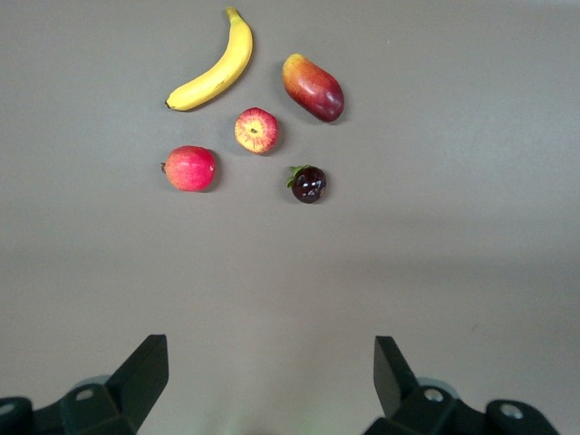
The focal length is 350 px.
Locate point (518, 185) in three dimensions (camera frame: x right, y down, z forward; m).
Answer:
(0.391, -0.062, 0.603)

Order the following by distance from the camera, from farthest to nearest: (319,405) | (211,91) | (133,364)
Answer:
(319,405) → (211,91) → (133,364)

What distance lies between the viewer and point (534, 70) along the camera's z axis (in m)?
0.57

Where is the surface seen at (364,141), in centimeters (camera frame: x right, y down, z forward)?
(12.3, -13.6, 60.2)

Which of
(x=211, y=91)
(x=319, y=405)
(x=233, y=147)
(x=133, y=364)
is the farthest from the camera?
(x=319, y=405)

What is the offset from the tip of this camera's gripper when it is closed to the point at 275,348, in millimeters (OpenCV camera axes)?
(-22, 179, 502)

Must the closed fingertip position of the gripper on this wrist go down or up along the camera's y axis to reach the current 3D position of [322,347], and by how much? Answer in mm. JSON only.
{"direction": "down", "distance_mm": 176}

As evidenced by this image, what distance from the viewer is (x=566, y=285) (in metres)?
0.63

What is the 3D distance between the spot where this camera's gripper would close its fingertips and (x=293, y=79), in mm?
473

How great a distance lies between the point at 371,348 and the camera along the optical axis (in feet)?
2.16

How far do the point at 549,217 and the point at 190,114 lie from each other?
0.65 metres

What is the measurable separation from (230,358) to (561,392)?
2.063 feet

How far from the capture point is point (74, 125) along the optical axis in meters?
0.61

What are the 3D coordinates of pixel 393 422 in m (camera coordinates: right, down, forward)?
(0.025, 0.051, 0.088)

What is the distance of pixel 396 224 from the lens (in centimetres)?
62.1

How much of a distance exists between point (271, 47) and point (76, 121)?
36.4 centimetres

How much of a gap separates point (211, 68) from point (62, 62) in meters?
0.27

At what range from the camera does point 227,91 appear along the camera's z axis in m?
0.60

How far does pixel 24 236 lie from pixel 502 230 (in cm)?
87.1

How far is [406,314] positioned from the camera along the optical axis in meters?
0.65

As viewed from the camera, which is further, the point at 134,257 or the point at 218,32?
the point at 134,257

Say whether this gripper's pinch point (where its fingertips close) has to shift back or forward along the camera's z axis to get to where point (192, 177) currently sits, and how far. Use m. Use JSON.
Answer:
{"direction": "forward", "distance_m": 0.396}

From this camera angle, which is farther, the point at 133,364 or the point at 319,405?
the point at 319,405

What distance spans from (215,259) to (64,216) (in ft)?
0.94

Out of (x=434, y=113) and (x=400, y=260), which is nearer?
(x=434, y=113)

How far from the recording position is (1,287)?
0.67 m

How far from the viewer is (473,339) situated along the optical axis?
64.8 cm
